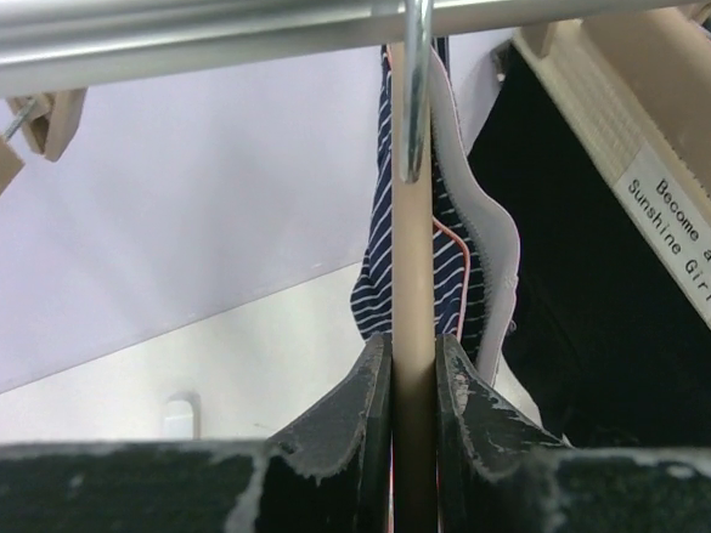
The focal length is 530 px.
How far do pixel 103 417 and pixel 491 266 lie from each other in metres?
0.543

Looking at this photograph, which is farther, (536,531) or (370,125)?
(370,125)

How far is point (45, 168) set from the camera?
0.427 metres

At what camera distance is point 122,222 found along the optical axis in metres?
0.494

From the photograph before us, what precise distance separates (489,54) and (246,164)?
25.3 cm

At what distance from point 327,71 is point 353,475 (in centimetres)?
42.9

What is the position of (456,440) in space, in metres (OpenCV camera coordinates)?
(0.015, 0.027, 0.078)

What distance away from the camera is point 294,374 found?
603 mm

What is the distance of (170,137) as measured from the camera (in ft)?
1.459

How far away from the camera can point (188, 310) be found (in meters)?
0.626

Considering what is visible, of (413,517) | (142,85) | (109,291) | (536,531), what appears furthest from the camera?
(109,291)

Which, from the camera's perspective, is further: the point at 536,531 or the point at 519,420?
the point at 519,420

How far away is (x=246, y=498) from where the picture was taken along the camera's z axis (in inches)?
1.46

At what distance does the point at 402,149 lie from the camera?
12.8cm

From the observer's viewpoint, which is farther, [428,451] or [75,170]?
[75,170]

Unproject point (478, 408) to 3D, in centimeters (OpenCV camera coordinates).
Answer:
(2.2, 2.5, 9.0)

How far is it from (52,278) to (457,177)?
46.8 cm

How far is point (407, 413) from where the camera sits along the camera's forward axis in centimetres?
11.5

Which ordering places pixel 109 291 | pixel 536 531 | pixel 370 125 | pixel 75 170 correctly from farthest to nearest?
pixel 109 291 > pixel 370 125 > pixel 75 170 > pixel 536 531

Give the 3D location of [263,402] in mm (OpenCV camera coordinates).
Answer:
(-99, 149, 587)

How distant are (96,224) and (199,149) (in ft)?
0.372

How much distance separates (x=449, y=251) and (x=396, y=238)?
0.149 ft

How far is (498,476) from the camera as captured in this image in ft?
0.134
